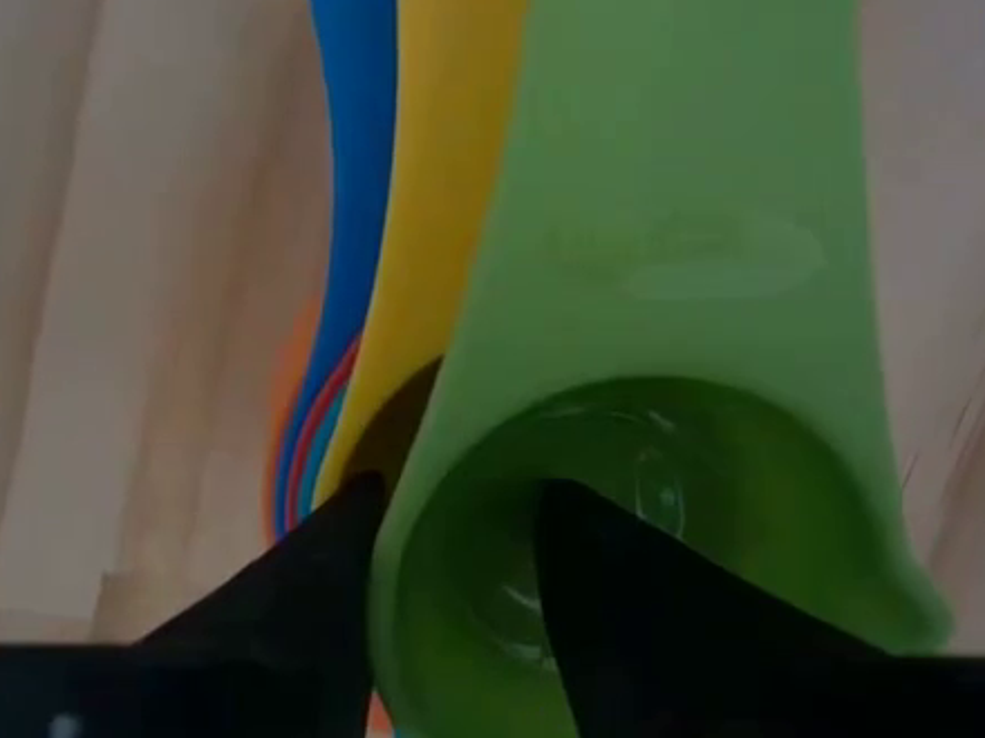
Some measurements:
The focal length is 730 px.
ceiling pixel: Not in frame.
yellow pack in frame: Nope.
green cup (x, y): (668,314)
